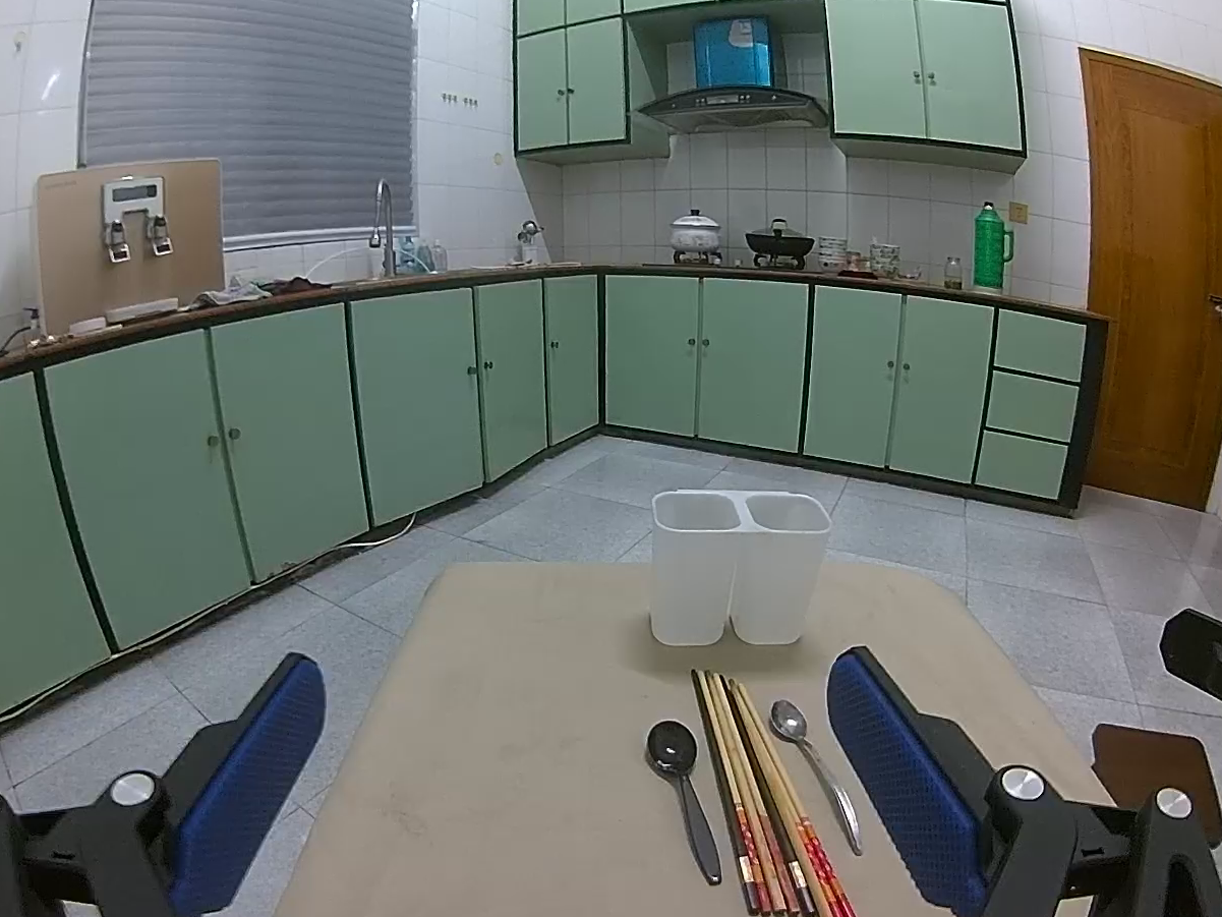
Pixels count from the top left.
To grasp the white container seen at x=691, y=583, the gripper must open about 68 millimetres.
The actual distance between the spoon seen at x=668, y=744 and the white container seen at x=691, y=583 is close to 144 millimetres.
Seen from the camera, of the spoon seen at x=668, y=744 and the white container seen at x=691, y=583 the further one is the white container.
From one end to the other, the white container seen at x=691, y=583 is roughly 137 millimetres.
